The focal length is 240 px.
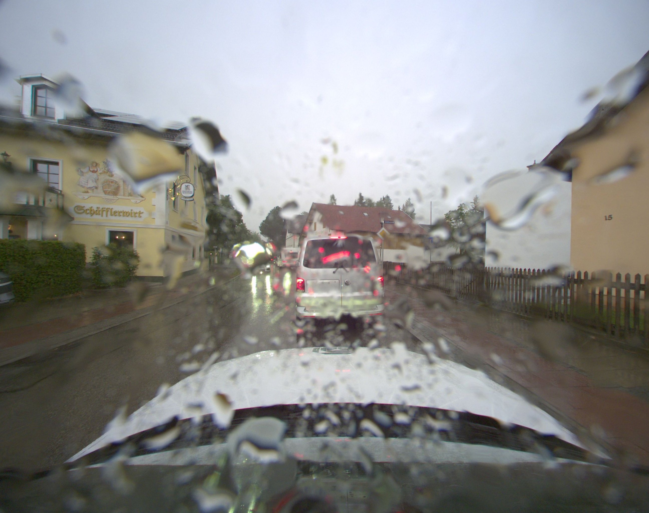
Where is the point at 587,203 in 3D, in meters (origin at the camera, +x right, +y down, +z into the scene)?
(6.95, -1.37, 6.54)

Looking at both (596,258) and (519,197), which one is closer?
(596,258)

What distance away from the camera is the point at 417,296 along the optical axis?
27.1ft

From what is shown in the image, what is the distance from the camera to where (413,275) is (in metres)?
10.8

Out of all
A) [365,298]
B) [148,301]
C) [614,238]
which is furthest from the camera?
[148,301]

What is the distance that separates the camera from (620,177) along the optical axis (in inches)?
233

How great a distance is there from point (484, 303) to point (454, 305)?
74 cm

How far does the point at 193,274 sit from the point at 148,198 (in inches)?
301

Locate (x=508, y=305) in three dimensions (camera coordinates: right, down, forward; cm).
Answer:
(428, 118, 581)

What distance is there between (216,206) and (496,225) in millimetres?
27646

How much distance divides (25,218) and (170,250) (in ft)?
17.9

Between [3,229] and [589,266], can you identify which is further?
[3,229]

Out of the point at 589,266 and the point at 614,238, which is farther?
the point at 589,266

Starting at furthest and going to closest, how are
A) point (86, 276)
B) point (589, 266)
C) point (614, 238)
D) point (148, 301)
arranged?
point (148, 301)
point (86, 276)
point (589, 266)
point (614, 238)

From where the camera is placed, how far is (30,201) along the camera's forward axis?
9.61m

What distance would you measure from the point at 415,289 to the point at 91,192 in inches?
606

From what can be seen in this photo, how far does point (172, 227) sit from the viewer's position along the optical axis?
1339 centimetres

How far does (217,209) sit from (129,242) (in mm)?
17051

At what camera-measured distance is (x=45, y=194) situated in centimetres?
996

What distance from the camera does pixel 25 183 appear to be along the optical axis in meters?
9.61

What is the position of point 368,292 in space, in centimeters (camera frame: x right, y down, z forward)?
(79, 74, 484)

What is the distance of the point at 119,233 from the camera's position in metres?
11.7

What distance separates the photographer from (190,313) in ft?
22.1
